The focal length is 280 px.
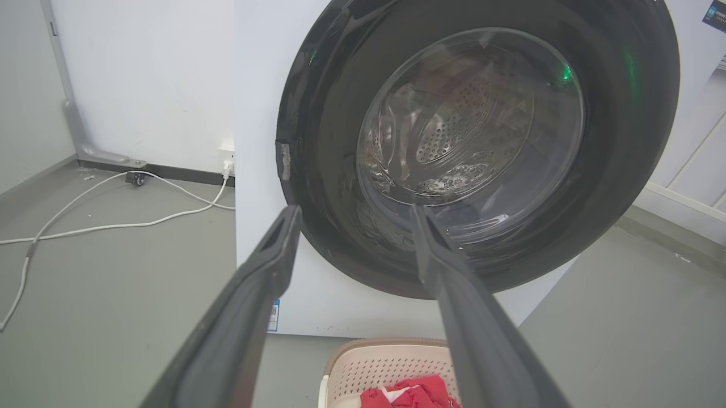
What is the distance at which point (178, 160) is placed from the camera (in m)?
1.044

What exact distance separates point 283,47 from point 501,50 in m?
0.257

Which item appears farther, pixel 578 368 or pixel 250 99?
pixel 578 368

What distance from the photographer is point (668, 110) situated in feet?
1.039

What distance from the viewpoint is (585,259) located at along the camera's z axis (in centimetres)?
109.9

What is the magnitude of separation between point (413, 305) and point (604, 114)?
451 mm

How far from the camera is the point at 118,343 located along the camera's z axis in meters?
0.549

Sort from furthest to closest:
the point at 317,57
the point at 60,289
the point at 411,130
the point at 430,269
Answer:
the point at 60,289 > the point at 411,130 > the point at 317,57 > the point at 430,269

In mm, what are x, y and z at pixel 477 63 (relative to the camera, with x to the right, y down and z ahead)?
(148, -169, 354)

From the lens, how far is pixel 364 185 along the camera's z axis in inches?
16.52

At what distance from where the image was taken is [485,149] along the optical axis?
44.8 cm

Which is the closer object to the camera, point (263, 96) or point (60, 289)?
point (263, 96)

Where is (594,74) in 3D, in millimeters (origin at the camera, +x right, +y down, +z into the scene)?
(278, -145, 322)

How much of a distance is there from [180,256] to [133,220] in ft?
0.795

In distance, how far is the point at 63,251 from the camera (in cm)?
71.1

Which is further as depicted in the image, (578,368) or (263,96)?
(578,368)

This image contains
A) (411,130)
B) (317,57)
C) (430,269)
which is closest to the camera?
(430,269)

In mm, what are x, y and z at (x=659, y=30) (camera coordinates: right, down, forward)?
(323, -179, 279)

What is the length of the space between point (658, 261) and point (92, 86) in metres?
2.333

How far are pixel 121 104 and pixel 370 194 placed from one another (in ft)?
3.313

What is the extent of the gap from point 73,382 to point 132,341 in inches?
4.29

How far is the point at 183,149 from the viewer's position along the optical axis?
102.3cm

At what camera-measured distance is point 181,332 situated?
58.6cm
